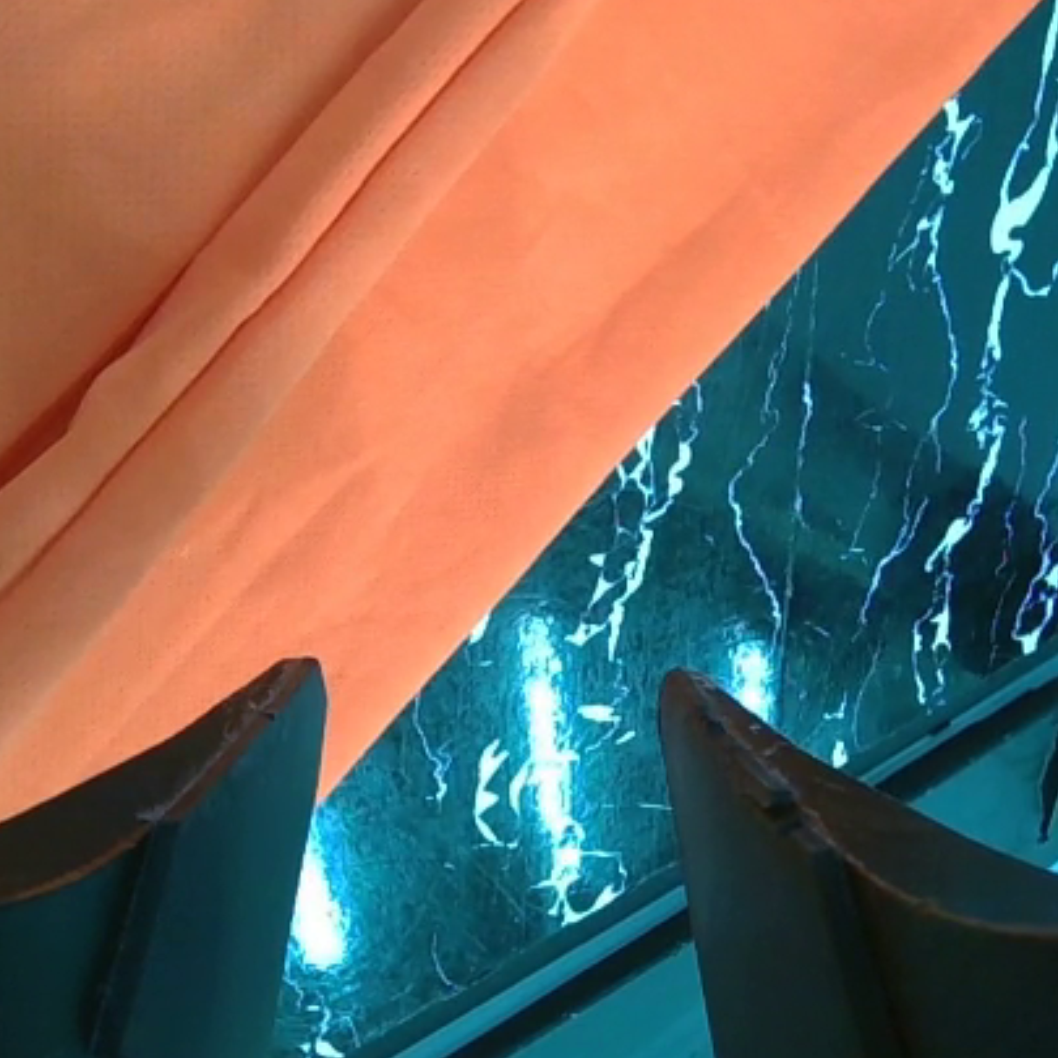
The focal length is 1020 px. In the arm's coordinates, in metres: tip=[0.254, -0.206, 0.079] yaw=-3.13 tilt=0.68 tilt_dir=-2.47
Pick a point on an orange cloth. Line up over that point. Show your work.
Orange cloth: pixel (176, 299)
Going straight down, the gripper lands at: (308, 522)
Error right in the picture ≈ -0.020 m
Error up in the picture ≈ 0.046 m
Picture right, in the arm's axes = (cos(yaw), sin(yaw)) = (cos(-3.13), sin(-3.13)) = (-1.000, -0.012)
Picture up, in the arm's axes = (-sin(yaw), cos(yaw)) = (0.012, -1.000)
Move = error right · picture right + error up · picture up = -0.020 · (-1.000, -0.012) + 0.046 · (0.012, -1.000) = (0.021, -0.046) m
Goal = tip + move = (0.254, -0.206) + (0.021, -0.046) = (0.275, -0.252) m
Length of the move = √(0.021² + (-0.046)²) = 0.051 m
Lined up before the move (within 0.02 m)? 0.051 ≥ 0.02, so no
